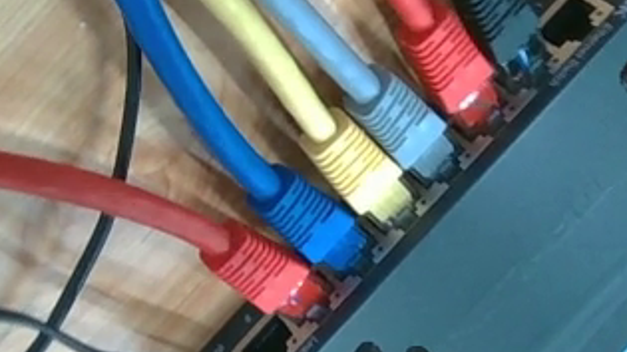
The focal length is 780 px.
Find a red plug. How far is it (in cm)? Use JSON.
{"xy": [269, 275], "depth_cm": 16.3}
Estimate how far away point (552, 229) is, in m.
0.213
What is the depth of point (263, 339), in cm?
18.4
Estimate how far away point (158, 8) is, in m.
0.114
